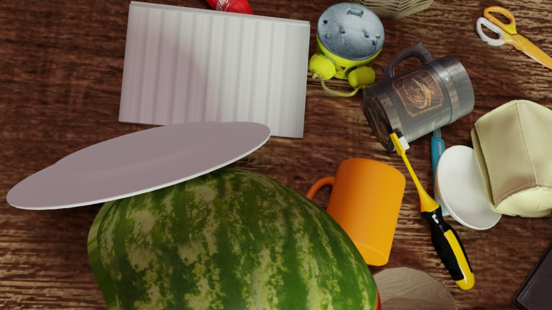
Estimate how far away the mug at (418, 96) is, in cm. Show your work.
Edges: (367, 120), (463, 66)
Physical size ~ 13.1 cm
Apparent size = sqrt((463 - 367)**2 + (120 - 66)**2) = 110 px
Focal length ~ 570 px
Distance from the camera = focal length * physical size / apparent size = 570 * 13.1 / 110 = 67.9 cm
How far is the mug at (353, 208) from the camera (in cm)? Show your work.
Edges: (315, 181), (387, 262)
Physical size ~ 11.9 cm
Apparent size = sqrt((387 - 315)**2 + (262 - 181)**2) = 108 px
Distance from the camera = focal length * physical size / apparent size = 570 * 11.9 / 108 = 62.8 cm
